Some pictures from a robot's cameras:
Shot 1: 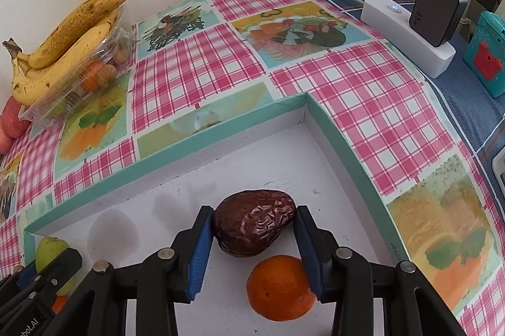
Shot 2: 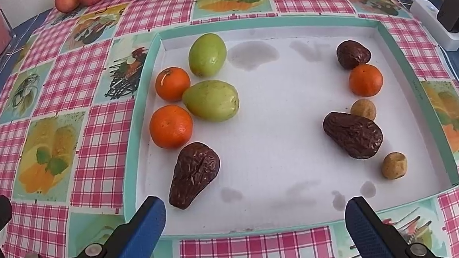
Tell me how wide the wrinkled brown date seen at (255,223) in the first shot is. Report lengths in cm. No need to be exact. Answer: 4 cm
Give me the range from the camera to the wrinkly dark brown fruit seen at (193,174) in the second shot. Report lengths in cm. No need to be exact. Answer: 18 cm
